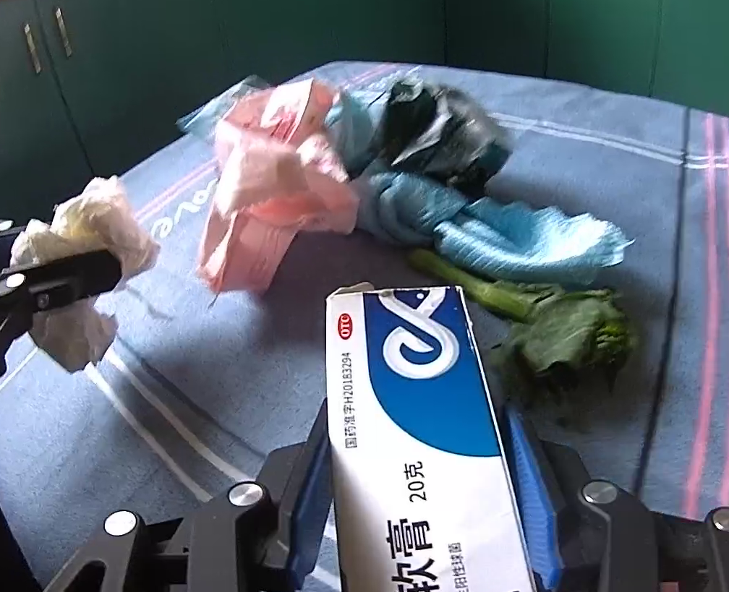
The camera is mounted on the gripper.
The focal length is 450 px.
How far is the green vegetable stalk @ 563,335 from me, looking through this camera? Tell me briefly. Its depth is about 14 cm.
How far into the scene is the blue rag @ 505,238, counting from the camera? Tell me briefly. It's roughly 19 cm from the lens.
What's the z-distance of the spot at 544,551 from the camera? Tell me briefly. Somewhere near 7 cm.
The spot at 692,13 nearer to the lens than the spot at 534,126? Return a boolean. False
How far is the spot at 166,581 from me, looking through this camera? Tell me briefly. 7 cm.
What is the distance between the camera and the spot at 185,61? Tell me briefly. Somewhere near 75 cm.
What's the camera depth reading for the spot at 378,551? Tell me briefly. The spot at 378,551 sits about 8 cm away.
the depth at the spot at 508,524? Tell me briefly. Estimated at 8 cm.
